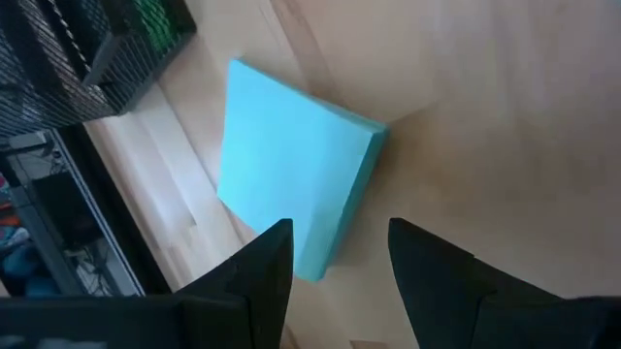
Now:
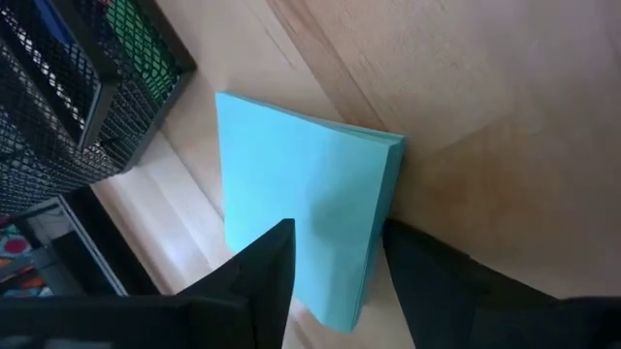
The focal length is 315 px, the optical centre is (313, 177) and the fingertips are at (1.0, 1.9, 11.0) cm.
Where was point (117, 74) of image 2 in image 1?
[125, 24]
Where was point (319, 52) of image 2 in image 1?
[301, 35]
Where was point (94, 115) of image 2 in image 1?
[101, 60]
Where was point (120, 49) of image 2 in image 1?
[130, 3]
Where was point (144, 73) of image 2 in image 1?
[148, 26]
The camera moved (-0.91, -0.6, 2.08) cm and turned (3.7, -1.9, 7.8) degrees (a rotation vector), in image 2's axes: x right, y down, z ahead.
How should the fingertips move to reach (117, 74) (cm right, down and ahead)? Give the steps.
Same point in image 1: (125, 24)
Lens distortion: small, but the parallax is too slight for a reliable depth
Depth: about 10.8 cm
Right of the camera = (x - centre x) * depth / focal length = (117 - 313) * 10.8 / 315 = -6.7 cm
Down from the camera = (y - centre y) * depth / focal length = (74 - 177) * 10.8 / 315 = -3.5 cm
From the fingertips = (right, down, depth) - fingertips = (-6.7, -3.5, 10.8) - (1.0, 1.9, 11.0) = (-7.7, -5.4, -0.2) cm
Would the fingertips close on that exact spot? no
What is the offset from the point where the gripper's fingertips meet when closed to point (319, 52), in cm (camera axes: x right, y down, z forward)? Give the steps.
Same point in image 1: (301, 35)
Lens distortion: small
With the camera's turn undone = (301, 35) rotated by (-3.7, 1.9, -7.8) degrees = (294, 61)
Disparity in x = 294 - 319 = -25 px
Pixels from centre = 294 - 313 = -19 px
Depth = (focal length * move right - pixels from centre * move ahead) / disparity = (315 * (-0.91) - (-19) * 2.08) / (-25) = (-286.65 - (-39.52)) / (-25) = -247.13 / (-25) = 9.9 cm
Right of the camera = (x - centre x) * depth / focal length = (319 - 313) * 9.9 / 315 = 0.2 cm
Down from the camera = (y - centre y) * depth / focal length = (52 - 177) * 9.9 / 315 = -3.9 cm
From the fingertips = (right, down, depth) - fingertips = (0.2, -3.9, 9.9) - (1.0, 1.9, 11.0) = (-0.8, -5.8, -1.1) cm
Would the fingertips close on that exact spot? no
